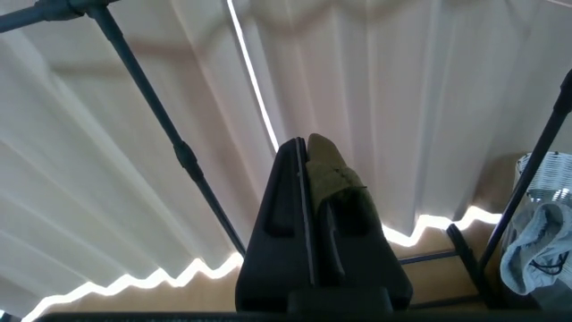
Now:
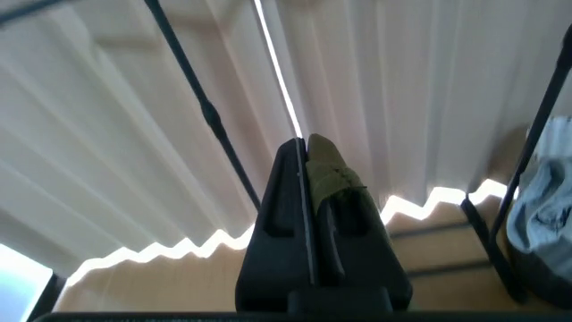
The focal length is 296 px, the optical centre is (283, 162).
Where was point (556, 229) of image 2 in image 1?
[552, 273]
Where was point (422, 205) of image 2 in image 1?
[409, 234]
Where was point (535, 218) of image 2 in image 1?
[532, 263]
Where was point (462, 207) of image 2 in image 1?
[449, 235]
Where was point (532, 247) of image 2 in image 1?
[528, 291]
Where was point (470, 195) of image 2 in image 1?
[456, 223]
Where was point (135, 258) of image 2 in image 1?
[102, 292]
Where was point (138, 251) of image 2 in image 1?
[106, 286]
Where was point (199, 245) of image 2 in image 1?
[174, 276]
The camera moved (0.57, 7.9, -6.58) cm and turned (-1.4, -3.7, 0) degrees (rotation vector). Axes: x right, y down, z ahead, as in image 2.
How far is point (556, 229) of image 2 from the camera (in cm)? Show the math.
Match in image 1: (552, 273)
Lens distortion: small
Corrected for the turn = (552, 273) rotated by (1.4, 3.7, 0) degrees = (586, 272)
Disparity in y = 272 - 229 = 43 px
Pixels from centre = 272 - 162 = 110 px
Depth = (focal length * move down - pixels from centre * move ahead) / disparity = (296 * 7.9 - 110 * (-6.58)) / 43 = (2338.4 - (-723.8)) / 43 = 3062.2 / 43 = 71.2 cm
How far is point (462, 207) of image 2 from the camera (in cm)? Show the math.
Match in image 1: (449, 235)
Lens distortion: small
Corrected for the turn = (449, 235) rotated by (1.4, 3.7, 0) degrees = (474, 230)
Disparity in y = 230 - 207 = 23 px
Pixels from centre = 230 - 162 = 68 px
Depth = (focal length * move down - pixels from centre * move ahead) / disparity = (296 * 7.9 - 68 * (-6.58)) / 23 = (2338.4 - (-447.44)) / 23 = 2785.84 / 23 = 121.1 cm
